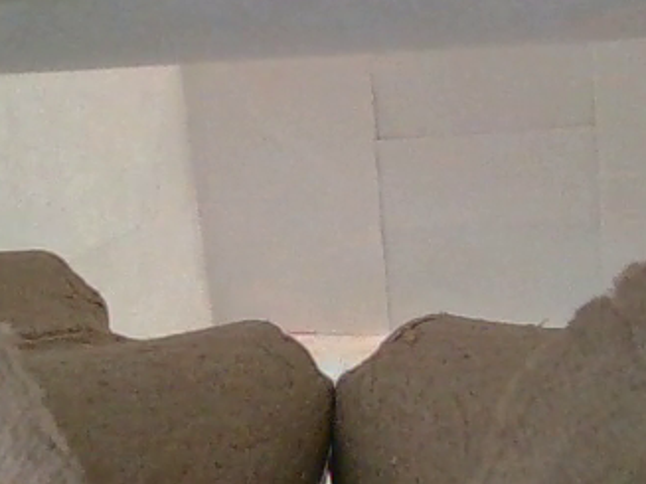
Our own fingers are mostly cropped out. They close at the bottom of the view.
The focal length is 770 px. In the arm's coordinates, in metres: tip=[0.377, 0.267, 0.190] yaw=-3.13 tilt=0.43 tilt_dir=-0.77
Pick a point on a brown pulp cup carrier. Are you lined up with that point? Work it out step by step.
Brown pulp cup carrier: at (172, 435)
Spot straight below the gripper: (306, 461)
Error right in the picture ≈ -0.007 m
Error up in the picture ≈ 0.013 m
Picture right, in the arm's axes = (cos(yaw), sin(yaw)) = (cos(-3.13), sin(-3.13)) = (-1.000, -0.012)
Picture up, in the arm's axes = (-sin(yaw), cos(yaw)) = (0.012, -1.000)
Move = error right × picture right + error up × picture up = -0.007 × (-1.000, -0.012) + 0.013 × (0.012, -1.000) = (0.007, -0.013) m
Target = tip + move = (0.377, 0.267) + (0.007, -0.013) = (0.384, 0.254) m
Distance to move = √(0.007² + (-0.013)²) = 0.015 m
Lined up (within 0.02 m)? 0.015 < 0.02, so yes
